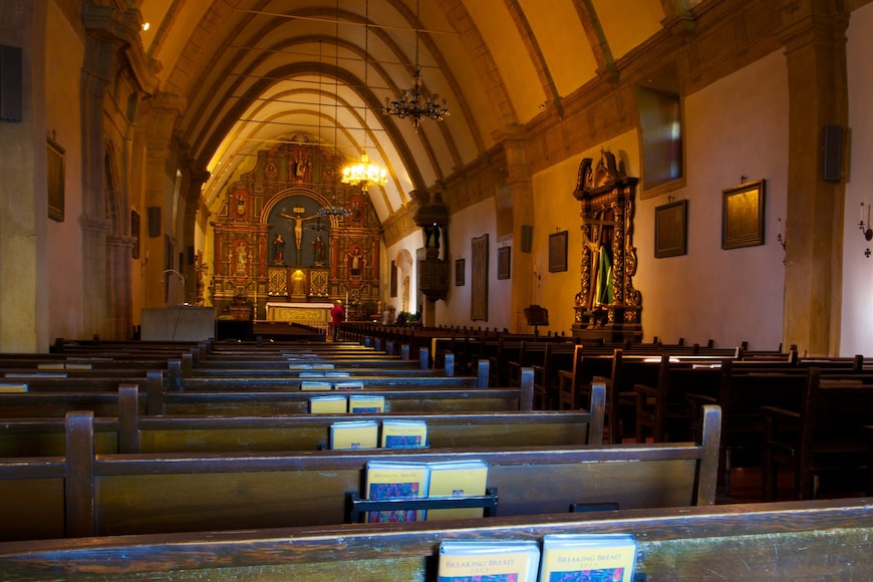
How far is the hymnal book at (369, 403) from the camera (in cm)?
298.2
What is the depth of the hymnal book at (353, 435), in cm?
226.8
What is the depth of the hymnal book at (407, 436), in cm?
227.1
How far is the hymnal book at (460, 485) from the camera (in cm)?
166.7
